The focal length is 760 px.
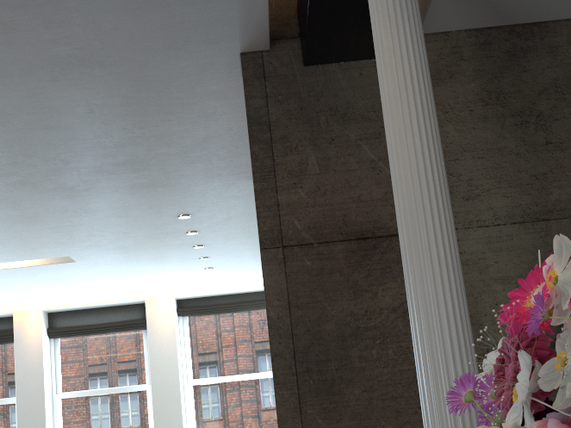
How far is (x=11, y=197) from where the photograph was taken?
17.9 ft

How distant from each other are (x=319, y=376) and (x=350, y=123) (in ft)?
3.87

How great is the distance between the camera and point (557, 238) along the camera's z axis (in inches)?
23.6

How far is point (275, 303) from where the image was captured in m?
3.39

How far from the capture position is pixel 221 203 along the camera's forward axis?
6.20 m

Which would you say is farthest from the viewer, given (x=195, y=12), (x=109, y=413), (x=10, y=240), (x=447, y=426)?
(x=109, y=413)

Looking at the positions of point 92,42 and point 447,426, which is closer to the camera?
point 447,426

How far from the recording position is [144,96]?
4.05 metres

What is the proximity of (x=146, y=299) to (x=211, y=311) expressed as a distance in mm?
919

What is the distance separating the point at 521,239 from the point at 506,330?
116 inches

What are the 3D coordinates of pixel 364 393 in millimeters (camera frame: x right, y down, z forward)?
(344, 782, 3295)

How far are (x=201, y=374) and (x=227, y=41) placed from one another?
7.68 meters

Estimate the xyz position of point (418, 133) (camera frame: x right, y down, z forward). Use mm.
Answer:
(390, -233, 2269)

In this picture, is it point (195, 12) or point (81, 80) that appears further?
point (81, 80)

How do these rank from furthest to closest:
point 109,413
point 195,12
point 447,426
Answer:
1. point 109,413
2. point 195,12
3. point 447,426

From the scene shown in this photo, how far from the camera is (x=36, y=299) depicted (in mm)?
9535

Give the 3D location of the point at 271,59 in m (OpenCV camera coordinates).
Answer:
(-0.07, -0.73, 3.69)

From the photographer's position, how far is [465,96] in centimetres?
365

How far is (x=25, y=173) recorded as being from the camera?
4989mm

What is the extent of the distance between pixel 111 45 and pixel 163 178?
200 cm

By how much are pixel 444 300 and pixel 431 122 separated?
1.75 ft

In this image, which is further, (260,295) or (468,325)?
(260,295)

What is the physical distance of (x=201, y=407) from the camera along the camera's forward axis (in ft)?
34.2
